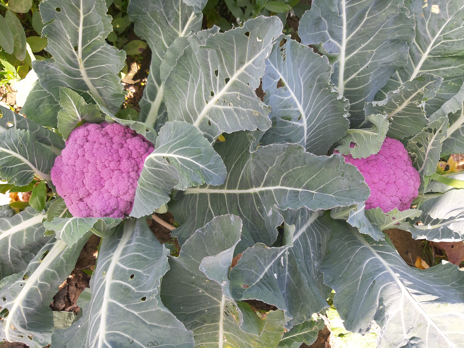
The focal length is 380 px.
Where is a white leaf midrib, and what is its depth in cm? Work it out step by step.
Pixel: (32, 283)
Opposite edges: (5, 337), (60, 240)
Size in pixels = sqrt((60 - 5)**2 + (337 - 240)**2) = 112 px
True size ~ 18.7 cm
Depth = focal length * true size / size in pixels = 380 * 18.7 / 112 = 63.4 cm
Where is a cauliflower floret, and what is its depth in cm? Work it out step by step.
Pixel: (100, 169)
Opposite edges: (72, 214), (127, 126)
Size in pixels = sqrt((127 - 72)**2 + (214 - 126)**2) = 104 px
True size ~ 17.4 cm
Depth = focal length * true size / size in pixels = 380 * 17.4 / 104 = 63.6 cm
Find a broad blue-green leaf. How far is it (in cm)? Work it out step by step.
Pixel: (267, 189)
Opposite edges: (170, 205), (358, 172)
Size in pixels = sqrt((358 - 170)**2 + (205 - 172)**2) = 191 px
True size ~ 29.2 cm
Depth = focal length * true size / size in pixels = 380 * 29.2 / 191 = 58.1 cm
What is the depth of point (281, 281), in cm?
57.5
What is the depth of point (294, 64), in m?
0.580
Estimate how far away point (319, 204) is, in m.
0.527
